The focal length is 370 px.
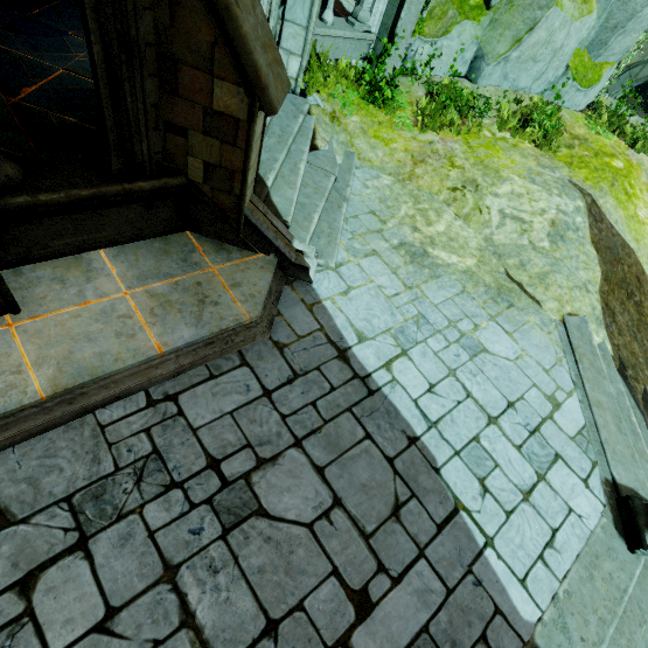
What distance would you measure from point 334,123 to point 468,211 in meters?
3.60

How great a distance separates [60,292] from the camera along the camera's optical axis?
14.2 feet

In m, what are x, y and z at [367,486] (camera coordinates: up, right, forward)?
(-1.90, 0.51, 4.26)

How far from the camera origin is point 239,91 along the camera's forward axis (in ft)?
13.1

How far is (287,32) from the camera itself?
751cm

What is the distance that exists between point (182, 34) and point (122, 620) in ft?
17.1

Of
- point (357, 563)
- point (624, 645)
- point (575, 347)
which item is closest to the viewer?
point (357, 563)

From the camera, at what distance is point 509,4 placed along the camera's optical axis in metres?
10.2

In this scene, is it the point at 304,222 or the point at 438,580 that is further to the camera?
the point at 304,222

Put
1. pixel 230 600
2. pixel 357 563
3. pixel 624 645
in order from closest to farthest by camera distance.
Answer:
pixel 230 600
pixel 357 563
pixel 624 645

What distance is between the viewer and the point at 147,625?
10.0ft

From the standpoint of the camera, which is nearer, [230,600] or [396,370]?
[230,600]

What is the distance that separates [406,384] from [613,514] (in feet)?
11.0

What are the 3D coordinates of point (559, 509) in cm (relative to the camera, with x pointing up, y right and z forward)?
(-248, 315, 477)

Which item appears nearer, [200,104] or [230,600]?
[230,600]

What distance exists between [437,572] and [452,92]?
10.6m

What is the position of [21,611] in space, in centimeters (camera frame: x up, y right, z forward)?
(-228, -239, 293)

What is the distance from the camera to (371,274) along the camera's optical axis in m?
6.44

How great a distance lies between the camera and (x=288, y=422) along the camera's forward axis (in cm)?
446

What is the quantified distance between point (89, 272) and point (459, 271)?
19.9 ft

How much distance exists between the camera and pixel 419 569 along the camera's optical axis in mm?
3878

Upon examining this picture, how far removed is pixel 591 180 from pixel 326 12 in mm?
7682

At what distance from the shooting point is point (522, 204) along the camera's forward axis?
863 cm
